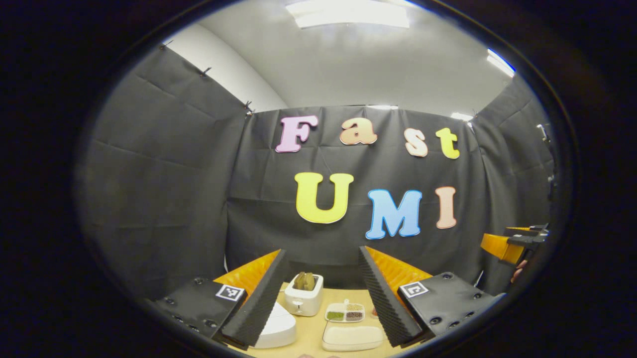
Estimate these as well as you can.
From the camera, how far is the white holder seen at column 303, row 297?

It's 44.8 cm away.

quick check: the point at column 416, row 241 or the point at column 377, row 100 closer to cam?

The closer one is the point at column 416, row 241.

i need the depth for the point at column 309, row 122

It's 107.3 cm away.

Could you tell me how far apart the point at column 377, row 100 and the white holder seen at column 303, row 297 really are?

About 299.1 cm apart.

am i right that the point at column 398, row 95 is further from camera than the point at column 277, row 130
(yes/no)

yes

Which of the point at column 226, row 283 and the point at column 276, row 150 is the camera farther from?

The point at column 276, row 150 is more distant.

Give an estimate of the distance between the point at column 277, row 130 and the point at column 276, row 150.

approx 19.7 cm

